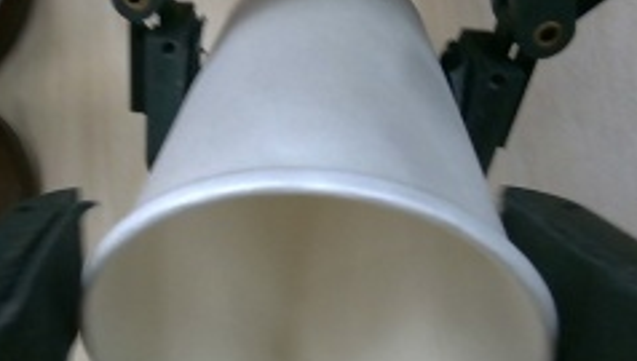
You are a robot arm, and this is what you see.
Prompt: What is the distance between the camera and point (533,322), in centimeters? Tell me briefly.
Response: The depth of point (533,322) is 7.2 cm.

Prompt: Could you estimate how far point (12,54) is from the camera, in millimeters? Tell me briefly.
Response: Point (12,54) is at a depth of 239 mm.

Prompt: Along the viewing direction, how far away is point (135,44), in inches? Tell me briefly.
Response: In camera coordinates, point (135,44) has a depth of 4.4 in.

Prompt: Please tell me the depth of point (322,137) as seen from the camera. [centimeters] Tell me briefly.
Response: The range from the camera to point (322,137) is 6.4 cm.

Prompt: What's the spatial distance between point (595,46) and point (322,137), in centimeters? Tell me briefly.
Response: The Euclidean distance from point (595,46) to point (322,137) measures 19.0 cm.

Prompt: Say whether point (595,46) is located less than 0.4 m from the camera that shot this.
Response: Yes.

